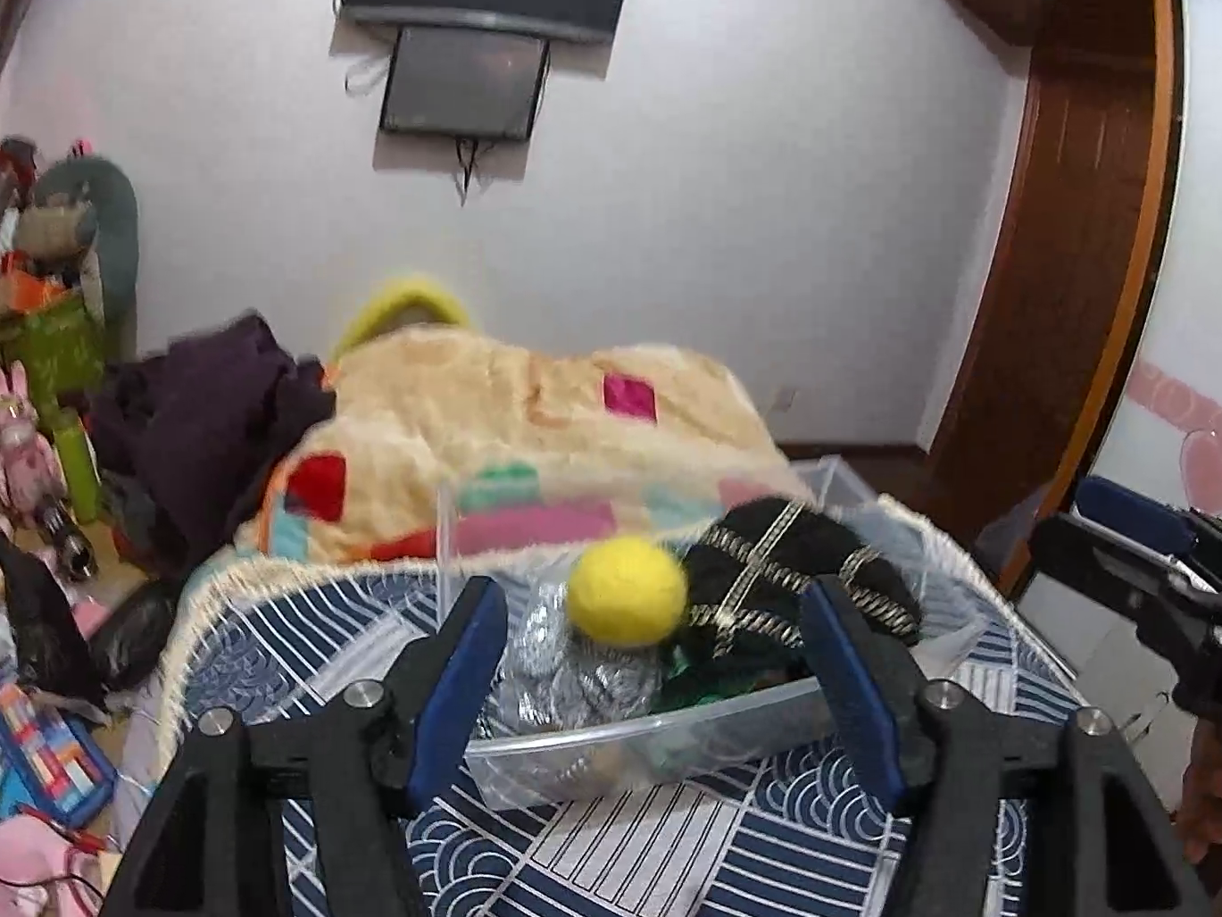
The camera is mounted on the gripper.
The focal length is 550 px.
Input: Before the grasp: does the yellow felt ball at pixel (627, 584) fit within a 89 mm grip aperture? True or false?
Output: true
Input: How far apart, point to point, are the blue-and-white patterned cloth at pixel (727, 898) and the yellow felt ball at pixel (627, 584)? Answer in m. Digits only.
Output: 0.150
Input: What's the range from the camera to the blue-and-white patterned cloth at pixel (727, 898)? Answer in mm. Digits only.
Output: 174
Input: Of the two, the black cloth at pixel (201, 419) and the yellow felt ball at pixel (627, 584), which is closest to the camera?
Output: yellow felt ball
